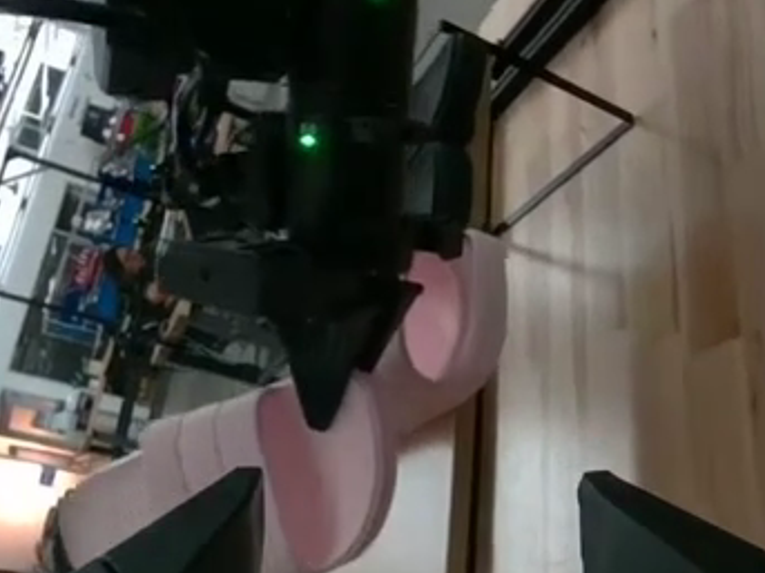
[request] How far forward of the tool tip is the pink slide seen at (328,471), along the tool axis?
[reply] 0.21 m more.
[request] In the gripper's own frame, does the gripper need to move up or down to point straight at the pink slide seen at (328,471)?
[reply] Move the gripper down.
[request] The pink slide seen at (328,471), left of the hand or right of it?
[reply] Going by the photo, left.
